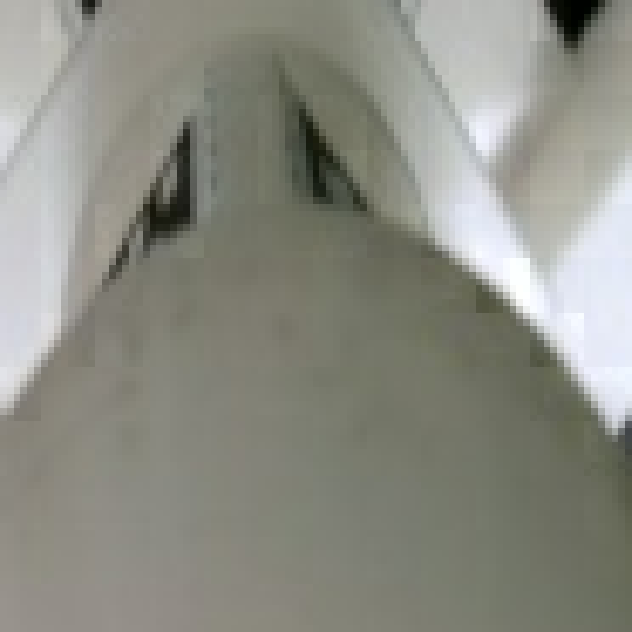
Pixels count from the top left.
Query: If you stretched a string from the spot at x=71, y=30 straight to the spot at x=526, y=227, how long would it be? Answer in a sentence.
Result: The spot at x=71, y=30 and the spot at x=526, y=227 are 7.8 centimeters apart.
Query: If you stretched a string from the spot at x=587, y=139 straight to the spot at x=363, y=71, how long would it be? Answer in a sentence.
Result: The straight-line distance between the spot at x=587, y=139 and the spot at x=363, y=71 is 6.6 centimeters.
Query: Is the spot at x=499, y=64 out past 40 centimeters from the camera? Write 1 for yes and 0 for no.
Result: 0
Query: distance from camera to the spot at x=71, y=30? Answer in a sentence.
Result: The camera sees the spot at x=71, y=30 at a depth of 16.6 centimeters.
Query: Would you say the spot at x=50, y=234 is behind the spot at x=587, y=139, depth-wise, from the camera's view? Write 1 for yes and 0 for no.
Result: 0
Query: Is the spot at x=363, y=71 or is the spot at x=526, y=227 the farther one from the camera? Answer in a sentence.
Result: Of the spot at x=363, y=71 and the spot at x=526, y=227, the one sitting further away is the spot at x=526, y=227.
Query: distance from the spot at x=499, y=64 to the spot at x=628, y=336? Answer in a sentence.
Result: The actual distance between the spot at x=499, y=64 and the spot at x=628, y=336 is close to 3.2 centimeters.
